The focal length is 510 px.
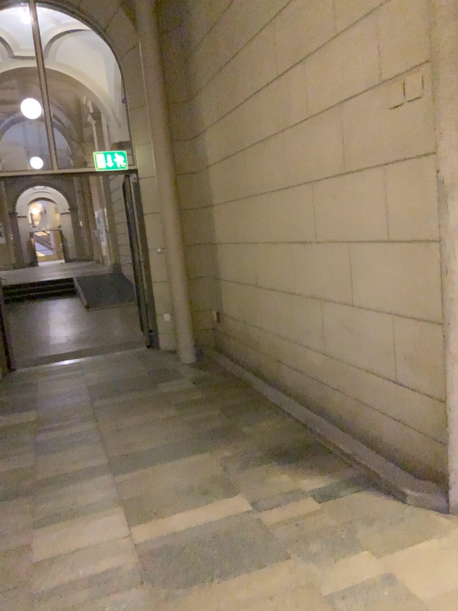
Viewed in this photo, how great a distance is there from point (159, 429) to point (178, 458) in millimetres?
530

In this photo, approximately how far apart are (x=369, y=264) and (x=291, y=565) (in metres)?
1.64

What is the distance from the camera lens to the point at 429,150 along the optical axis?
91.6 inches

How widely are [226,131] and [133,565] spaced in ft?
12.2

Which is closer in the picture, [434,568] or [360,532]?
[434,568]

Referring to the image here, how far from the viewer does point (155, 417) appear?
392 cm

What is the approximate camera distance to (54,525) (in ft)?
8.38

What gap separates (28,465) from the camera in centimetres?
326

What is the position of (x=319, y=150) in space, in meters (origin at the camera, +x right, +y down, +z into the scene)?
(0.59, -0.95, 3.26)

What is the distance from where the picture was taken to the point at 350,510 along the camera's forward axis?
96.3 inches

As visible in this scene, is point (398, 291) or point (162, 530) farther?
point (398, 291)

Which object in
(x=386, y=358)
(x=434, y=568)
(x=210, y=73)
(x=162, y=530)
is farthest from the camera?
(x=210, y=73)

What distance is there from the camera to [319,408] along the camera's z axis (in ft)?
12.1

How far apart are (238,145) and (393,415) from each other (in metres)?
2.71

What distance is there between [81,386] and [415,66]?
12.7 ft

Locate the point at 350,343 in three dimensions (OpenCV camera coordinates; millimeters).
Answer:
(785, 287, 3258)

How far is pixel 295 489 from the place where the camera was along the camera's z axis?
8.84 ft

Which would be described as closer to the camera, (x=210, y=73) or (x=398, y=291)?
(x=398, y=291)

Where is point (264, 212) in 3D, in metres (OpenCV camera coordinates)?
(0.30, -0.71, 4.18)

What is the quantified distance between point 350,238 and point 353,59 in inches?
39.2

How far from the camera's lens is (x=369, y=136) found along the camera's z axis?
109 inches

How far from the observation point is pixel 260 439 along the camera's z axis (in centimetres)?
337

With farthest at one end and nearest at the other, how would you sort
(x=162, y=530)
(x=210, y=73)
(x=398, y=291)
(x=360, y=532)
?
(x=210, y=73) > (x=398, y=291) > (x=162, y=530) > (x=360, y=532)
